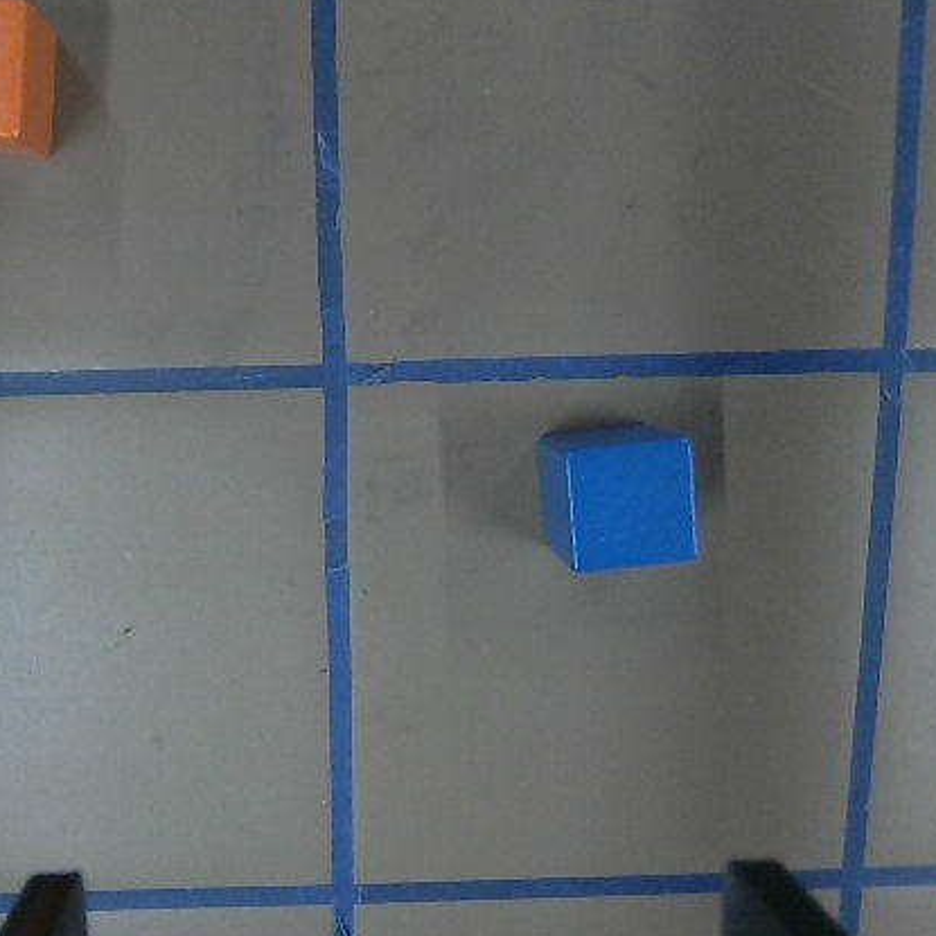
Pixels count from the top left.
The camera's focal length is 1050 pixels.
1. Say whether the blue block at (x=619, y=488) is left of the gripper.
no
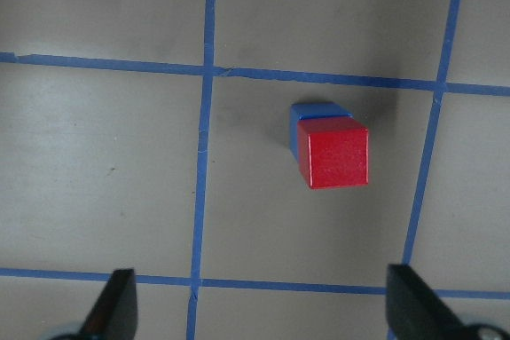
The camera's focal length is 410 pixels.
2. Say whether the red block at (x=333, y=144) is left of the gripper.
no
